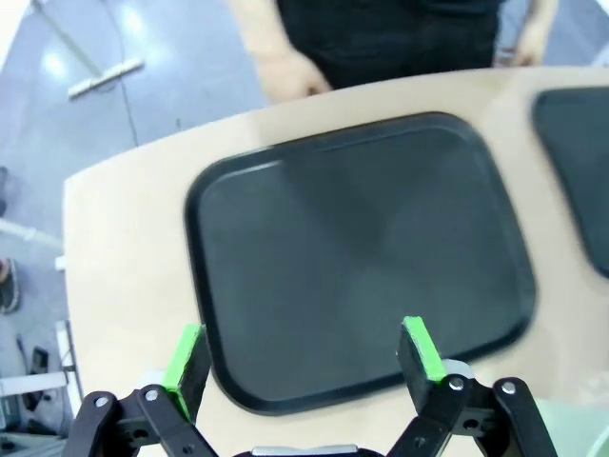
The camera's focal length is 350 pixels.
Which one is farther, camera-wise: the surface at <28, 387> or the surface at <175, 224>?
the surface at <28, 387>
Distance from the surface at <237, 54> to the surface at <211, 53>, in centimeters?
13.8 centimeters
From where the camera stands, is the surface at <211, 53> or the surface at <78, 234> closer?
the surface at <78, 234>
Say the depth of the surface at <346, 313>. (Unit: centimeters)
32.4 centimeters
how far is it the surface at <346, 313> to the surface at <78, 234>
(Unit: centimeters)
33.7 centimeters
From the camera, how far is the surface at <237, 54>, in centimeters?
148.6 centimeters
What's the camera depth reading for the surface at <375, 199>, in centimeters?
34.9 centimeters
